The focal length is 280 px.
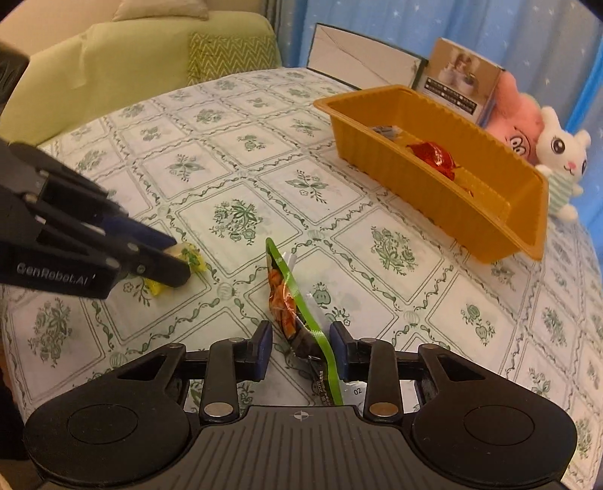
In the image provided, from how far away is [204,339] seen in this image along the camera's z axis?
162 millimetres

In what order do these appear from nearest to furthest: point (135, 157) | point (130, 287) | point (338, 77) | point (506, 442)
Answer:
point (506, 442) < point (130, 287) < point (135, 157) < point (338, 77)

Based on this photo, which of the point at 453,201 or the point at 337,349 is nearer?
the point at 337,349

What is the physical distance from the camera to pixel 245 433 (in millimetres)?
49

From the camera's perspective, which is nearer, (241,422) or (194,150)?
(241,422)

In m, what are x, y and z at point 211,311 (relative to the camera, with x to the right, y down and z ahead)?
(-0.058, 0.033, 0.175)

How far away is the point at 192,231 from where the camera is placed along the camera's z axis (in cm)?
21.3

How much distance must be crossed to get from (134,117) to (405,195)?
385 mm

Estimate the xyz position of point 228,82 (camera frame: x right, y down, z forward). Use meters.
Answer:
(-0.134, -0.330, 0.435)

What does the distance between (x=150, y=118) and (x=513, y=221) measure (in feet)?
1.66

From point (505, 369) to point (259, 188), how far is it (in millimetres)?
274

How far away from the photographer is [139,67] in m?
0.84

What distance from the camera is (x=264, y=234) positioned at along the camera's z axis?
22.3 cm

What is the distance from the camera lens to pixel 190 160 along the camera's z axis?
27.1 cm

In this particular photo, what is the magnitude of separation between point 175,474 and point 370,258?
20.8 centimetres

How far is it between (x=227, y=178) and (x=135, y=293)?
143 millimetres

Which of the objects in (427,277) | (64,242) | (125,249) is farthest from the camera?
(427,277)

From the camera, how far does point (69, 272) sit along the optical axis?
3.30 inches

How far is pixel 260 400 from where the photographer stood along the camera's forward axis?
0.476ft

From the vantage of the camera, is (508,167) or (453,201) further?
(508,167)

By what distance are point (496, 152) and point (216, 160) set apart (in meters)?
0.37

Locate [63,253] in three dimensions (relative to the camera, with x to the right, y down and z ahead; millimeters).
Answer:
(-91, -3, 79)

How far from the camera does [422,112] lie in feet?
1.17
